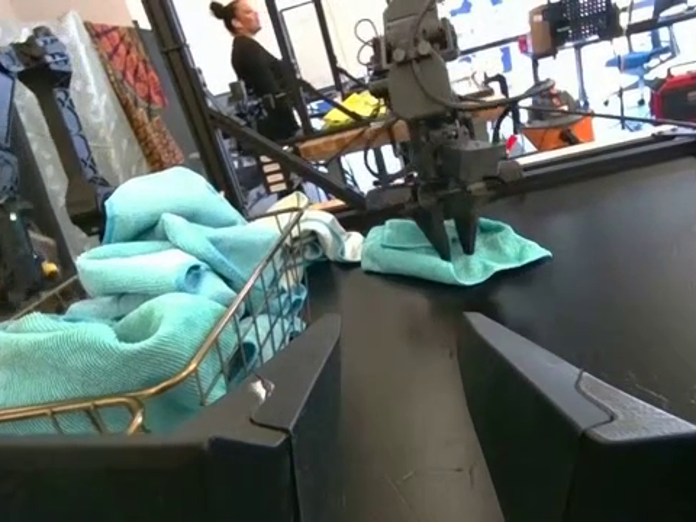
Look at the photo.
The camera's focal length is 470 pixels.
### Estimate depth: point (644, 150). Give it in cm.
68.0cm

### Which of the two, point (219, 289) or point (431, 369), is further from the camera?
point (431, 369)

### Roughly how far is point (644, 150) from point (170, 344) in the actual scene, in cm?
71.8cm

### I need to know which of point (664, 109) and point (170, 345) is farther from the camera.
point (664, 109)

